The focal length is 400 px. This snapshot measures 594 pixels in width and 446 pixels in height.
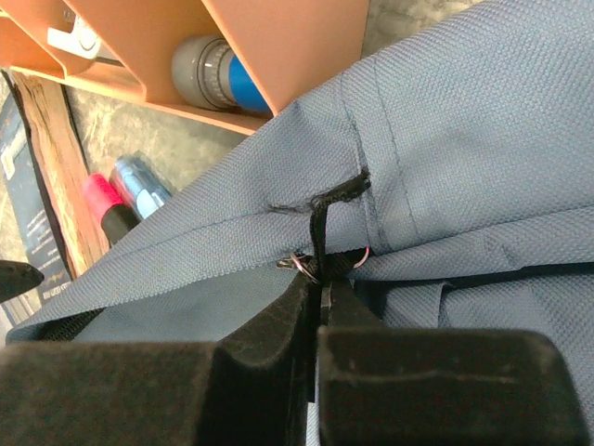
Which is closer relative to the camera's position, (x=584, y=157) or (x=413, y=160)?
(x=584, y=157)

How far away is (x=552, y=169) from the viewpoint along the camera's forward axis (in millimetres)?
81

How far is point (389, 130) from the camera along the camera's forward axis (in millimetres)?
111

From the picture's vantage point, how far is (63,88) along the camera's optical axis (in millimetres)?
335

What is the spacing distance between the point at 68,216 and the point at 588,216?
33.2 cm

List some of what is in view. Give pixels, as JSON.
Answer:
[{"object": "black zipper pull cord", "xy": [319, 218]}]

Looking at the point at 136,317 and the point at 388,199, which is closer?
the point at 388,199

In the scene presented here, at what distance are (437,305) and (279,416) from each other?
0.237 feet

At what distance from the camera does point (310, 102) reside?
13.1 centimetres

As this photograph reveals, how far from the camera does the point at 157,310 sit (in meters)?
0.18

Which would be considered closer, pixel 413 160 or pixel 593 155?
pixel 593 155

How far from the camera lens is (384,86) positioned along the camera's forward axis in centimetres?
10.9

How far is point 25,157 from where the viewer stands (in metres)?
0.36

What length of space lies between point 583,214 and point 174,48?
0.17 m

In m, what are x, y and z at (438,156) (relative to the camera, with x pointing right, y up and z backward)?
(0.037, 0.017, -0.102)

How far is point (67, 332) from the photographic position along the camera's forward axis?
0.17m

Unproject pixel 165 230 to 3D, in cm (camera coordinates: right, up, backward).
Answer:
(-4.4, -0.3, -14.2)
